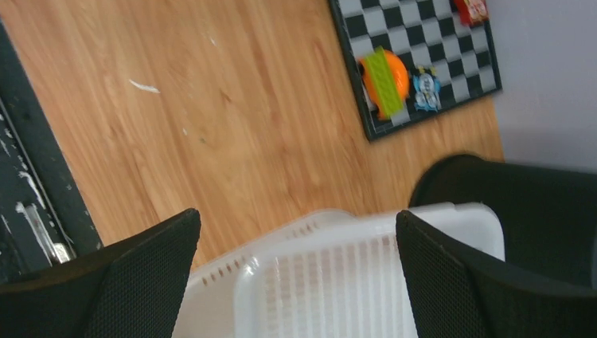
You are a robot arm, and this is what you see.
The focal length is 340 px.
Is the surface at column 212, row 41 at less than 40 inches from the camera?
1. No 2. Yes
2. Yes
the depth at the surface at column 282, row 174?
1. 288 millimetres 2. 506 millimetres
2. 506 millimetres
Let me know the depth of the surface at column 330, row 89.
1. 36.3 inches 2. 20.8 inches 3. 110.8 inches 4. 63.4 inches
2. 20.8 inches
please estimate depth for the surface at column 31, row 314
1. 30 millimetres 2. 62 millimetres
2. 62 millimetres
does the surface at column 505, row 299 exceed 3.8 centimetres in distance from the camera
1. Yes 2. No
1. Yes
